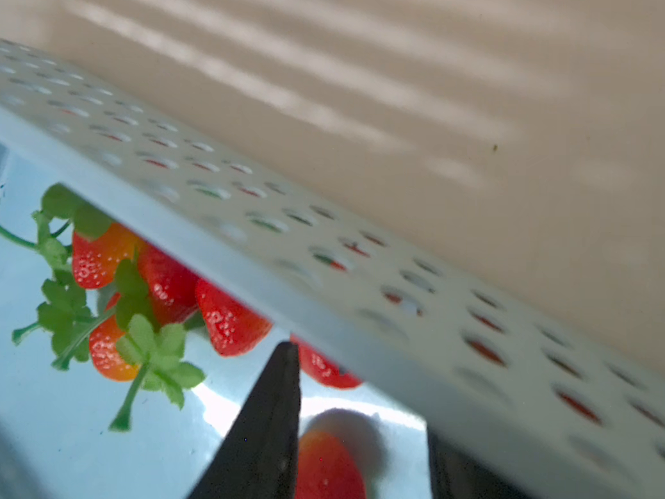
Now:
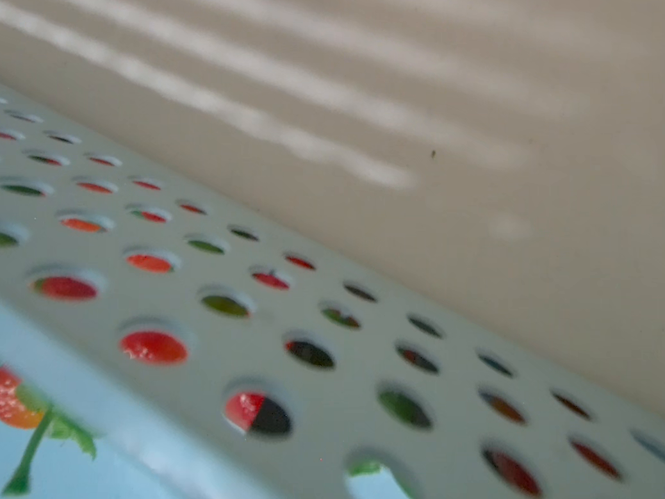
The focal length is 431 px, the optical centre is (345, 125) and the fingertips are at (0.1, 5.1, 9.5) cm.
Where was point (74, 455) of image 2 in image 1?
[163, 405]
